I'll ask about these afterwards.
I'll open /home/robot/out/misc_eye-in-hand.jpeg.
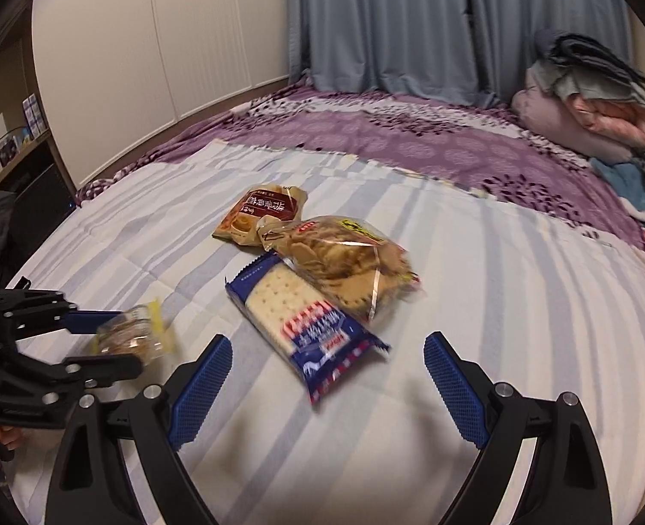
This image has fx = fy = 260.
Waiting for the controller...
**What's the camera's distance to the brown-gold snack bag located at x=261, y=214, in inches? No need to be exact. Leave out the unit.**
10

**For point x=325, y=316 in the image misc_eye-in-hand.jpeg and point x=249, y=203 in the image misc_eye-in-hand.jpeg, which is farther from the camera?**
point x=249, y=203 in the image misc_eye-in-hand.jpeg

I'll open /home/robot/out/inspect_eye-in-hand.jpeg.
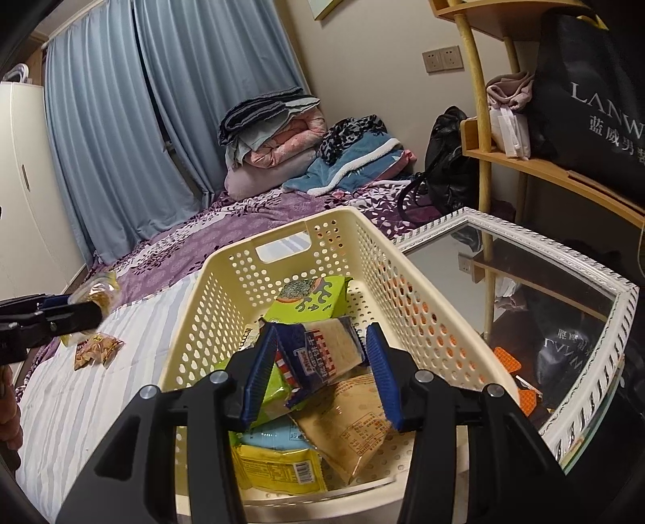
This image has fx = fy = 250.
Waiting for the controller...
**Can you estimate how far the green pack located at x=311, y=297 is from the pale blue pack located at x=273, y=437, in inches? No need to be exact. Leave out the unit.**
6

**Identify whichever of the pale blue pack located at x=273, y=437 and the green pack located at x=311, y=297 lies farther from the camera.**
green pack

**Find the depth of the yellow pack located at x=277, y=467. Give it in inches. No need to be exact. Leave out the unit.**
5

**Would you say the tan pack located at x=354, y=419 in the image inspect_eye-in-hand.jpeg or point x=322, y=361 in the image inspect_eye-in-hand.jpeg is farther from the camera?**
point x=322, y=361 in the image inspect_eye-in-hand.jpeg

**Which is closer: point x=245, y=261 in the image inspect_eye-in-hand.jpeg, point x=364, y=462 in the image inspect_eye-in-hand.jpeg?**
point x=364, y=462 in the image inspect_eye-in-hand.jpeg

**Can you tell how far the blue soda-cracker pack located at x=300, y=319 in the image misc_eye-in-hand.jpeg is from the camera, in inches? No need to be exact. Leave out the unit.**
6

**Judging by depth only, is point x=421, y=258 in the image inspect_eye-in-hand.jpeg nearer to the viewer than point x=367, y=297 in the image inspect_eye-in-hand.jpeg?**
No

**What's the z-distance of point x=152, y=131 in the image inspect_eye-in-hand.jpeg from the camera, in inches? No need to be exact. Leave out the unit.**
41

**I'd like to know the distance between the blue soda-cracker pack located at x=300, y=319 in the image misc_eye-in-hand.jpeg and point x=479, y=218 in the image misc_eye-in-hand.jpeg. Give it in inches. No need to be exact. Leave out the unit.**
10

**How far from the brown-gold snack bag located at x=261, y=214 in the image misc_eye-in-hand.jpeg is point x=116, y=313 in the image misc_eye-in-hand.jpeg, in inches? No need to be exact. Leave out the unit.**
6

